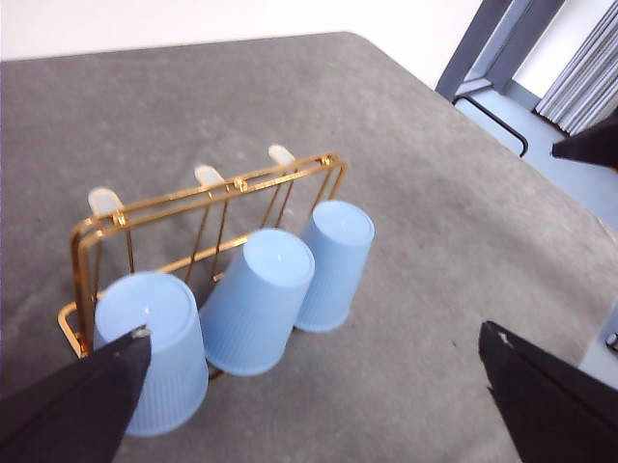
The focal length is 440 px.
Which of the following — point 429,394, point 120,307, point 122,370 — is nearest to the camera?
point 122,370

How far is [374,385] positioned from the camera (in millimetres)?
453

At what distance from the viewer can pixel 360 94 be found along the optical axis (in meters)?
0.874

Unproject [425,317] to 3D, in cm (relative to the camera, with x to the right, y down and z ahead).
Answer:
(13.3, 10.5, 53.8)

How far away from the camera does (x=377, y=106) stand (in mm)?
860

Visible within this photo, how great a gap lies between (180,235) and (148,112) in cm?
22.9

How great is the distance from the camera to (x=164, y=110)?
0.636 metres

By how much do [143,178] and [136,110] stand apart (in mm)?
137

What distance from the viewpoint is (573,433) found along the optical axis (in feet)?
0.275

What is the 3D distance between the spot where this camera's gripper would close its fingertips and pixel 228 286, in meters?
0.224

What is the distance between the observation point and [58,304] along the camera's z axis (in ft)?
1.316

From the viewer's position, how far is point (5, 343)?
36.5 cm

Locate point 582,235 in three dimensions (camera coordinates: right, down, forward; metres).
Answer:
(0.476, 0.007, 0.789)

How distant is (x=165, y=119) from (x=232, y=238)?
0.228 m

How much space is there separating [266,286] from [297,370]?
16.2 cm

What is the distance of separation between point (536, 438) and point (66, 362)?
383 millimetres

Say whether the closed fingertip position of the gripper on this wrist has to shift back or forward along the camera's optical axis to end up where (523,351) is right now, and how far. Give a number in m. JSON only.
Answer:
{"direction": "back", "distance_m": 0.023}

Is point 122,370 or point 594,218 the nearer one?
point 122,370

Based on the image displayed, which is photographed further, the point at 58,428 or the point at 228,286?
the point at 228,286

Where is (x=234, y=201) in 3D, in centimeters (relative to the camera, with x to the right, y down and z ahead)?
(-10.6, -4.0, 56.3)

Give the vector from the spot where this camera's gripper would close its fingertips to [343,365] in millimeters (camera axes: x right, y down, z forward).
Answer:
(27, 109, 334)

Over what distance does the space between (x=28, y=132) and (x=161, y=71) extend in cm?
24.2

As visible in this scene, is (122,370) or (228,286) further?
(228,286)

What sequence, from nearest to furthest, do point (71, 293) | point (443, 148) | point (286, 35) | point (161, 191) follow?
point (71, 293) < point (161, 191) < point (443, 148) < point (286, 35)

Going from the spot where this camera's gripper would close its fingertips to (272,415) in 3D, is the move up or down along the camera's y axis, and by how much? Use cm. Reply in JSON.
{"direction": "down", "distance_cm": 13.7}

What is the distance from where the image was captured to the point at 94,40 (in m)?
0.662

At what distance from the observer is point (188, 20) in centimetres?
75.3
